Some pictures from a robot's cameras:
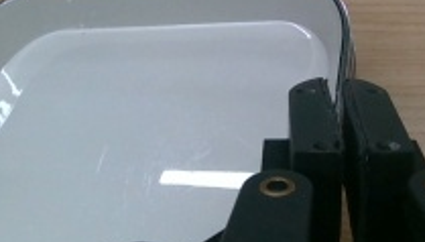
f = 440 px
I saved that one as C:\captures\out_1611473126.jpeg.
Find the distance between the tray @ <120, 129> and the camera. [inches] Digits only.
6.8
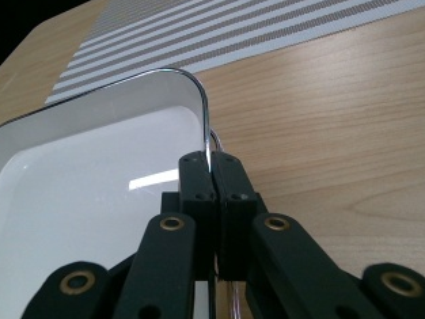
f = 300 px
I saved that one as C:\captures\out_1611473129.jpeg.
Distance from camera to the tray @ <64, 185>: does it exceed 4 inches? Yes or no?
Yes.
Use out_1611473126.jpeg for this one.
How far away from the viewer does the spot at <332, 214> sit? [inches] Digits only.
3.1
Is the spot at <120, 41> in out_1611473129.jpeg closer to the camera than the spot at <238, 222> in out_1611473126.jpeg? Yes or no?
No.
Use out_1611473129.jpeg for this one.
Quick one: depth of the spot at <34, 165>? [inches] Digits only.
6.8
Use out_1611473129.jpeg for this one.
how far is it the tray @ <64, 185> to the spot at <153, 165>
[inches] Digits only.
2.3
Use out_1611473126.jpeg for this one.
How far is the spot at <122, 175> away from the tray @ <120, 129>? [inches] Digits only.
0.8
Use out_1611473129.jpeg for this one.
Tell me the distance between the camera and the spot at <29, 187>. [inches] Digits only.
6.5
